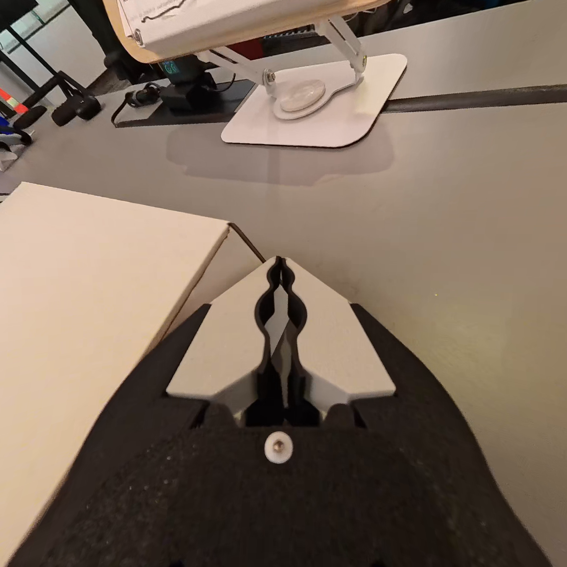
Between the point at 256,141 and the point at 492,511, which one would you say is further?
the point at 256,141

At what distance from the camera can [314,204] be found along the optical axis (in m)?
0.242

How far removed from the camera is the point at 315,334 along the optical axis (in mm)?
82

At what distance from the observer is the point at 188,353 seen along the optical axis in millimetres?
75

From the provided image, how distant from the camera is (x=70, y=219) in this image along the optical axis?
170 millimetres

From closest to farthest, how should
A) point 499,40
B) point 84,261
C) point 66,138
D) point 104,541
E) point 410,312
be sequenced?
point 104,541
point 84,261
point 410,312
point 499,40
point 66,138

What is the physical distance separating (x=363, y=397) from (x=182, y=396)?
0.157 feet

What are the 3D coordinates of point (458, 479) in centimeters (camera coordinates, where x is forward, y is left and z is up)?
(4.8, -3.5, -4.0)

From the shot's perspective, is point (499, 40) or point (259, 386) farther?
point (499, 40)

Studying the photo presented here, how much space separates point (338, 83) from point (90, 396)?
15.74 inches

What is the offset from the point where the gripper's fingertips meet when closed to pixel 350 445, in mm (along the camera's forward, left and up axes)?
(-103, -15, -49)

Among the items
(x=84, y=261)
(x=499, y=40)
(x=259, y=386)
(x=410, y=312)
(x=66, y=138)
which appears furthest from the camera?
(x=66, y=138)

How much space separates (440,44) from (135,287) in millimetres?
423

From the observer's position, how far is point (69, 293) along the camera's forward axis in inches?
5.06

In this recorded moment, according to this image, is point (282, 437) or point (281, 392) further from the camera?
point (281, 392)

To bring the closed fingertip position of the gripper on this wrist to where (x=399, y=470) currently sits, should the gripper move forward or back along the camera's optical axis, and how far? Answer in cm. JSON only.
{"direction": "back", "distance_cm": 10.6}

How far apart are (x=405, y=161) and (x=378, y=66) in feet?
0.580

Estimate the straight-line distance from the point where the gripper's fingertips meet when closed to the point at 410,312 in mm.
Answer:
97

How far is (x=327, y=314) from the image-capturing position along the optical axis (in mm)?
90

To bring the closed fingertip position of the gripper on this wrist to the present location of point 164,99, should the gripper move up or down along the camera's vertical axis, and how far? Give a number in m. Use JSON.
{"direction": "up", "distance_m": 0.348}

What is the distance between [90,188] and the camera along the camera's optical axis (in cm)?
45.3

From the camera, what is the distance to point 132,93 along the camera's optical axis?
55.1 cm

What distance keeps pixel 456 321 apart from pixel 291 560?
0.533 ft

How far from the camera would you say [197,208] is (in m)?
0.307

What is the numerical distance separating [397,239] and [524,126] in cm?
14.4

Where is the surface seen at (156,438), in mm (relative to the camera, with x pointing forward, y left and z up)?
(54, 29, -35)

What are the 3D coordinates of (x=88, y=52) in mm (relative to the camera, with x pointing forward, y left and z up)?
(3777, 3092, 3664)
